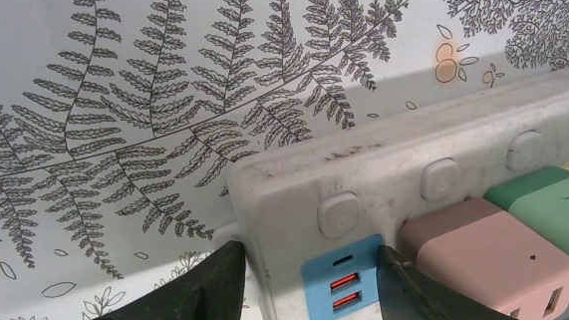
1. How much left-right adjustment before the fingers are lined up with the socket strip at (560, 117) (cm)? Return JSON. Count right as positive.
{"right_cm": 10.1}
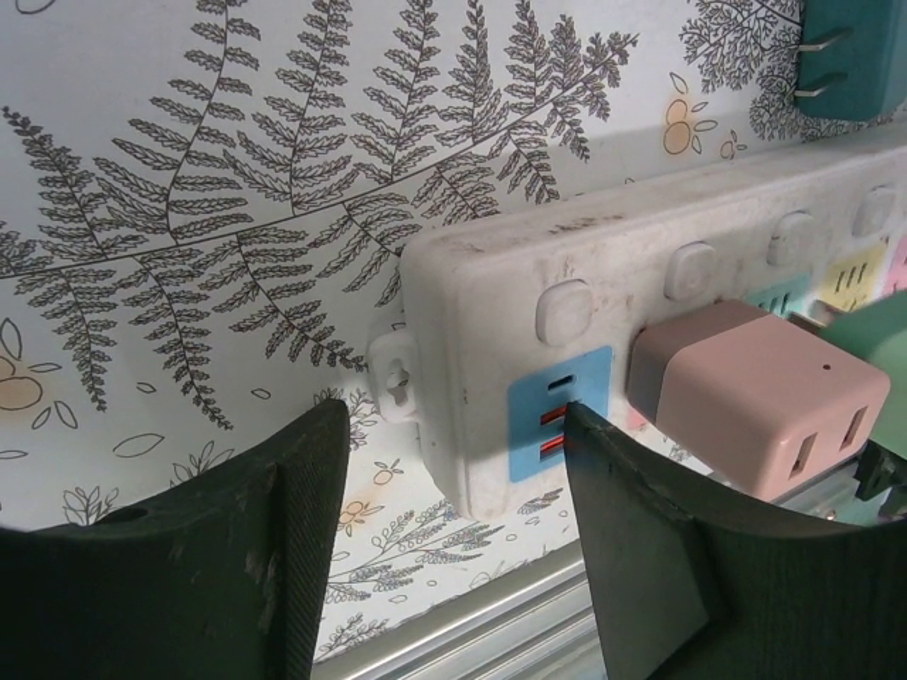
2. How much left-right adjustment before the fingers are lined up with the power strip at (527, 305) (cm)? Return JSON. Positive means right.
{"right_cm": 1.7}
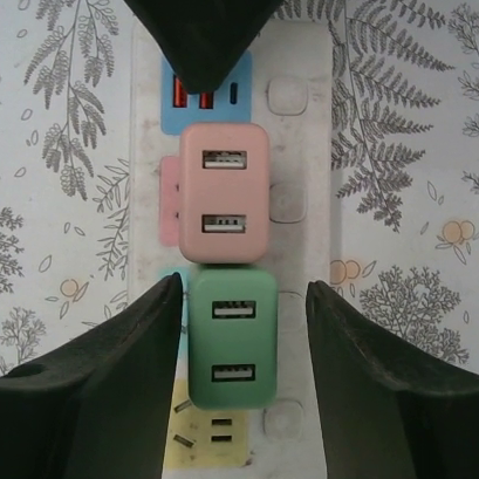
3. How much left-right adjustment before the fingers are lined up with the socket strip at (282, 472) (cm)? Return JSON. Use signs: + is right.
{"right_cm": 1.5}
